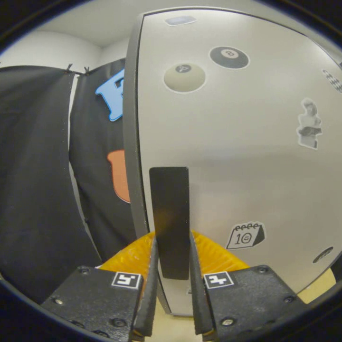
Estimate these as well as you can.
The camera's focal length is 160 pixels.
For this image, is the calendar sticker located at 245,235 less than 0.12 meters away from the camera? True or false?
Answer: False
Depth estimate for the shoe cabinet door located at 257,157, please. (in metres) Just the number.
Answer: 0.14
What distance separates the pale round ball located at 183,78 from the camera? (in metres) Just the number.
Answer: 0.14
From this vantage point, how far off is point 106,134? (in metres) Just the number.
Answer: 0.81
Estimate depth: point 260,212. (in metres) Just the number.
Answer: 0.14
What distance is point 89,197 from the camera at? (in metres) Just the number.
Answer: 0.88
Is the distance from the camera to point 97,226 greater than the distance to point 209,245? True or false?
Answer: True
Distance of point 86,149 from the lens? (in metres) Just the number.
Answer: 0.85
